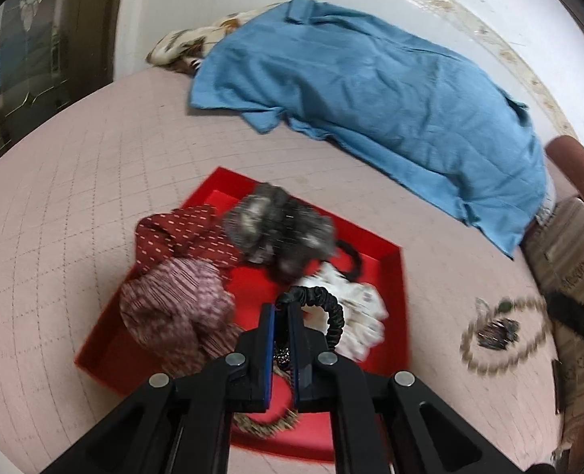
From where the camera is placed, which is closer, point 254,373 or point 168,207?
point 254,373

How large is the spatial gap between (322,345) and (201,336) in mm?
90

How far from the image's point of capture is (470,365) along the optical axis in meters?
0.237

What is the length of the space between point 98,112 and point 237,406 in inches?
21.54

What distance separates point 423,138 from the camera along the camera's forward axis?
0.454 metres

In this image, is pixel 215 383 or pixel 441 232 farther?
pixel 441 232

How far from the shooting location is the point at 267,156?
375 mm

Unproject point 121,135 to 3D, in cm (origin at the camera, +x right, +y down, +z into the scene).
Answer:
(-27.2, -16.8, 30.3)

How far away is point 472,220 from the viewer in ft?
1.624

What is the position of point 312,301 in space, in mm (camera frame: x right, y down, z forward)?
(12, 35, 133)

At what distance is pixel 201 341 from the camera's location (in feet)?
0.464

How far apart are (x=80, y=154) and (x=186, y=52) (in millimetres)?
385

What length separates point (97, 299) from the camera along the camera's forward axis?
153mm

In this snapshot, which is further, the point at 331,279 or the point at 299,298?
the point at 331,279

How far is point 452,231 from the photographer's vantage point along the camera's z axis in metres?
0.437

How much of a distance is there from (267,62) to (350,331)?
50.7cm

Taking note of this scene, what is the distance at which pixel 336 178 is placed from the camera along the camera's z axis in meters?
0.399

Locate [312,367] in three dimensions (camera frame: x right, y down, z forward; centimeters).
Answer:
(0.7, 4.4, 7.5)

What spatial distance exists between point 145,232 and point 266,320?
11.7 cm

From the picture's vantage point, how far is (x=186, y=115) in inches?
15.24

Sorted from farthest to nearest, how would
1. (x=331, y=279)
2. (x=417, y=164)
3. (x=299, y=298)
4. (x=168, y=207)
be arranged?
(x=417, y=164) → (x=168, y=207) → (x=331, y=279) → (x=299, y=298)

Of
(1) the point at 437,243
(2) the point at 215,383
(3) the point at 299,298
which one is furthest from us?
(1) the point at 437,243

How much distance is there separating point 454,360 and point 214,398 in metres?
0.313
